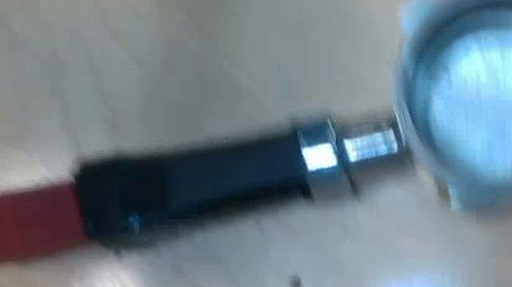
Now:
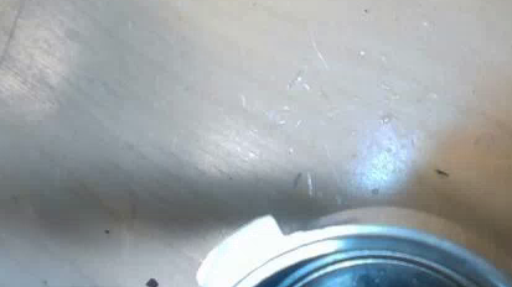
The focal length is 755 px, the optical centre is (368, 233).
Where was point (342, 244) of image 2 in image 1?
moved
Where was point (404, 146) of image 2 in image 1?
out of view
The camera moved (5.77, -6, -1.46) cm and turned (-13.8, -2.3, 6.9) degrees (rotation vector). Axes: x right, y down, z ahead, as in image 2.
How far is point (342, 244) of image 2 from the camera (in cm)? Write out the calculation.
In image 1: it moved, so can't triangulate
Estimated depth ≈ 10.7 cm
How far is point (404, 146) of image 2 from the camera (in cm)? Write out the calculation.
In image 1: out of view, so can't triangulate
Estimated depth ≈ 23.4 cm
